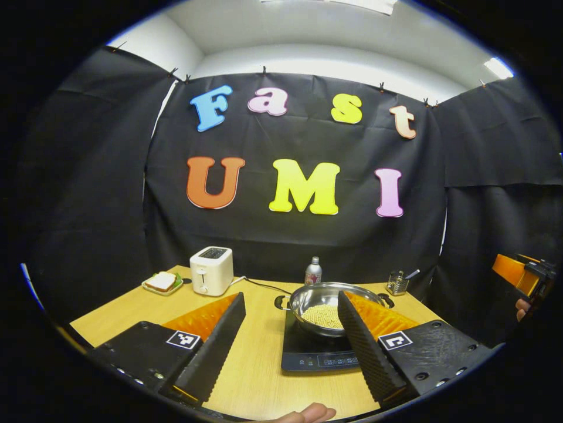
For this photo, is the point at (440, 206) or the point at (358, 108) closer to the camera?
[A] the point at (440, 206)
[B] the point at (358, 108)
A
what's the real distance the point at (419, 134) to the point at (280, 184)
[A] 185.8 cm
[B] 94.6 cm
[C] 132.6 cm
B
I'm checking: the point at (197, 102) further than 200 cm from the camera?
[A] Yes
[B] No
B
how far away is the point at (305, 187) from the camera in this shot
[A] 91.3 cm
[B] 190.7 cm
A
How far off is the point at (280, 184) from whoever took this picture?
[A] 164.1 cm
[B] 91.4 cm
B
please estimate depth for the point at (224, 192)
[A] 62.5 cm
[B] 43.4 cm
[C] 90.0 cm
C
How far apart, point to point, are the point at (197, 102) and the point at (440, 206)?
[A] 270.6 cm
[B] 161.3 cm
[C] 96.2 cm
B
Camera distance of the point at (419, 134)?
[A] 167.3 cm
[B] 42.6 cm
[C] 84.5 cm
C
